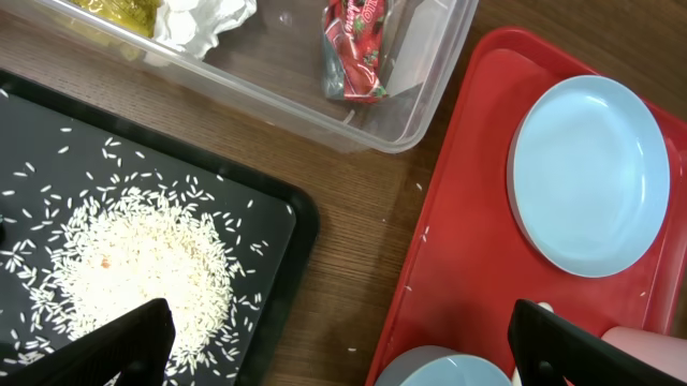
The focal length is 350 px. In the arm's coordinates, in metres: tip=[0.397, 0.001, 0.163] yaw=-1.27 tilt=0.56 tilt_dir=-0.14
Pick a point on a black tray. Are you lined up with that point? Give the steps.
Black tray: at (269, 198)
Going straight down, the gripper lands at: (283, 248)
Error right in the image ≈ -0.011 m
Error up in the image ≈ 0.036 m
Image right, in the arm's axes = (cos(yaw), sin(yaw)) = (cos(-1.27), sin(-1.27)) = (0.296, -0.955)
Image up, in the arm's axes = (-sin(yaw), cos(yaw)) = (0.955, 0.296)
Move = error right · image right + error up · image up = -0.011 · (0.296, -0.955) + 0.036 · (0.955, 0.296) = (0.031, 0.021) m
New position = tip + move = (0.397, 0.001) + (0.031, 0.021) = (0.428, 0.022) m
Length of the move = √(0.031² + 0.021²) = 0.037 m
Lined up (within 0.02 m)? 0.037 ≥ 0.02, so no
